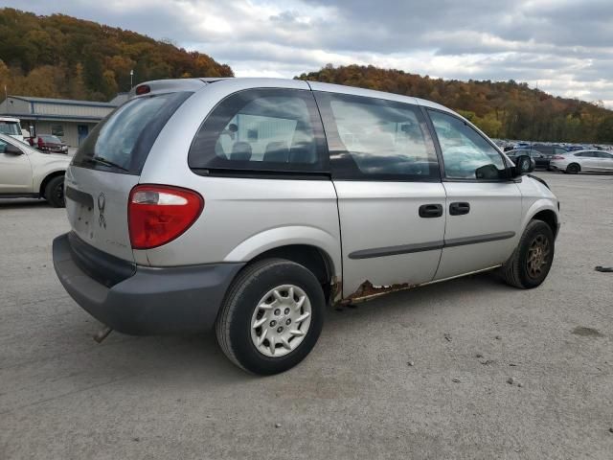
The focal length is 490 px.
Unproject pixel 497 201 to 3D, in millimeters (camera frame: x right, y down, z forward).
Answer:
(1594, -236, 4125)

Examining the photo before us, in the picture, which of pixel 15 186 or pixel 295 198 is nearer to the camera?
pixel 295 198

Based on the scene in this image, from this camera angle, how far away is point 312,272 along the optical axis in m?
3.15

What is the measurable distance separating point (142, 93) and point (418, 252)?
2207 millimetres

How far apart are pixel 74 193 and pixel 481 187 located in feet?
9.92

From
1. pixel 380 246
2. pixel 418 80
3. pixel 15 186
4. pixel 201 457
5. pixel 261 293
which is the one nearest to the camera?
pixel 201 457

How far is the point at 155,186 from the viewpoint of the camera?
8.05 ft

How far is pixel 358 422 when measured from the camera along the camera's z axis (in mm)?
2516

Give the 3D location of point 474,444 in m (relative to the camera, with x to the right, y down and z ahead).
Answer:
(0.80, 1.02, 2.36)

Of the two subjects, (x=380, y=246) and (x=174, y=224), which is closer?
(x=174, y=224)

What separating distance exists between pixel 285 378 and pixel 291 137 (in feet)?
4.73

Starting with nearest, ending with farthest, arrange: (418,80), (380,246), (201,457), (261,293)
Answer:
(201,457) → (261,293) → (380,246) → (418,80)

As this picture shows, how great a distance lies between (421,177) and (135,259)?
6.83ft

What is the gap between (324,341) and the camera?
11.4 feet

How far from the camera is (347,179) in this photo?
123 inches

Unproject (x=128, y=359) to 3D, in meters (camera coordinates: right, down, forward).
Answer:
(-1.13, 0.83, 3.15)

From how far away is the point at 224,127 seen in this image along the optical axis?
8.90 ft

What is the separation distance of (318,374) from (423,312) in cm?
141

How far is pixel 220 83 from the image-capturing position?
286 cm

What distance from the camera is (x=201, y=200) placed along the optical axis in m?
2.52

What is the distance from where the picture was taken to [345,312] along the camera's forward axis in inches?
160

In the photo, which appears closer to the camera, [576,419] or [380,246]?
[576,419]

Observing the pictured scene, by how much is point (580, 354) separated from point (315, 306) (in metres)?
1.89
